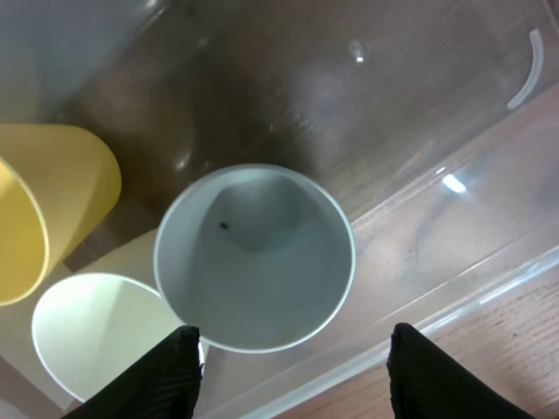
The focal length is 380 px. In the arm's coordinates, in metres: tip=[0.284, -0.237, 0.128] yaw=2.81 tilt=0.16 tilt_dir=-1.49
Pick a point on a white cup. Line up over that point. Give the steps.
White cup: at (255, 249)
Spot straight below the gripper: (299, 199)
Offset right in the picture ≈ -0.026 m
Offset up in the picture ≈ -0.032 m
Picture right, in the arm's axes = (cos(yaw), sin(yaw)) = (cos(2.81), sin(2.81)) = (-0.946, 0.326)
Picture up, in the arm's axes = (-sin(yaw), cos(yaw)) = (-0.326, -0.946)
Move = offset right * picture right + offset up * picture up = -0.026 * (-0.946, 0.326) + (-0.032) * (-0.326, -0.946) = (0.035, 0.022) m
New position = tip + move = (0.284, -0.237) + (0.035, 0.022) = (0.319, -0.215) m
Length of the move = sqrt(0.035^2 + 0.022^2) = 0.041 m
Lined up to begin with (within 0.02 m)? 0.041 >= 0.02, so no
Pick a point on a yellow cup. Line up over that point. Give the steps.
Yellow cup: at (5, 240)
Spot straight below the gripper: (299, 199)
Offset right in the picture ≈ -0.133 m
Offset up in the picture ≈ -0.006 m
Picture right, in the arm's axes = (cos(yaw), sin(yaw)) = (cos(2.81), sin(2.81)) = (-0.946, 0.326)
Picture up, in the arm's axes = (-sin(yaw), cos(yaw)) = (-0.326, -0.946)
Move = offset right * picture right + offset up * picture up = -0.133 * (-0.946, 0.326) + (-0.006) * (-0.326, -0.946) = (0.128, -0.038) m
New position = tip + move = (0.284, -0.237) + (0.128, -0.038) = (0.412, -0.275) m
Length of the move = sqrt(0.128^2 + (-0.038)^2) = 0.134 m
Lined up to begin with (within 0.02 m)? 0.134 >= 0.02, so no
